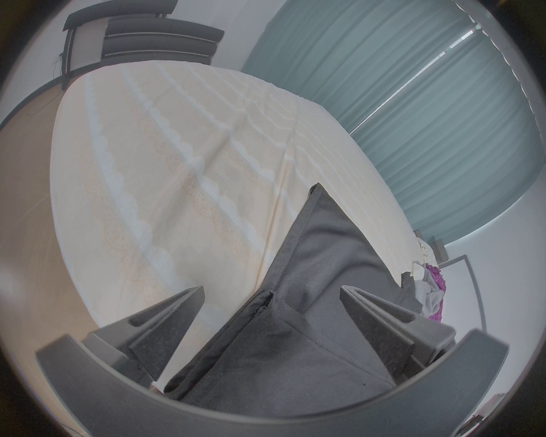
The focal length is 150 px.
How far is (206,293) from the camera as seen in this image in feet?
0.323

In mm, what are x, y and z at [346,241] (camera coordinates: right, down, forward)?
(117, 37, 218)

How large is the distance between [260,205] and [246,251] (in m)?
0.056

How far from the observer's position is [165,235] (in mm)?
99

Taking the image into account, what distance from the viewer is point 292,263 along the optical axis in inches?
5.91

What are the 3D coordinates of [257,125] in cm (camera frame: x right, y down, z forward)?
(-2.9, -17.0, 24.0)

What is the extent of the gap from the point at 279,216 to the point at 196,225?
9.0 cm

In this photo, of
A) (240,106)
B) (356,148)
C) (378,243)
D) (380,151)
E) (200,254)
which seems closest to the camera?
(200,254)

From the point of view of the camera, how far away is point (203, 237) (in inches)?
4.55

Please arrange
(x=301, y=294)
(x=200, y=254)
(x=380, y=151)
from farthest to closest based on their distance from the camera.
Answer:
(x=380, y=151) > (x=301, y=294) > (x=200, y=254)

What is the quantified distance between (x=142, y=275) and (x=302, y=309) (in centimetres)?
13.9

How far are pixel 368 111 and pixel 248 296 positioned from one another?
5.545 ft

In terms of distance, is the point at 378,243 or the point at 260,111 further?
the point at 378,243

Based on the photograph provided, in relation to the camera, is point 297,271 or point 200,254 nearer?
point 200,254

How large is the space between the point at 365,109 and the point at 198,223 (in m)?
1.680

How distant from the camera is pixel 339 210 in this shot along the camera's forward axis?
0.246 meters

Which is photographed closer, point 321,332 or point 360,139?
point 321,332

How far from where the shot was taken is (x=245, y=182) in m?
0.167

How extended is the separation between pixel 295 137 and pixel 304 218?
0.217 metres

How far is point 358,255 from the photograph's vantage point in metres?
0.223

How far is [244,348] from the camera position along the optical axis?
8.6cm

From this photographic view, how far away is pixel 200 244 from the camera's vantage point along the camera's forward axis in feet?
0.368

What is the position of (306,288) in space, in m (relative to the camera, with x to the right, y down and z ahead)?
(0.034, 0.073, 0.142)
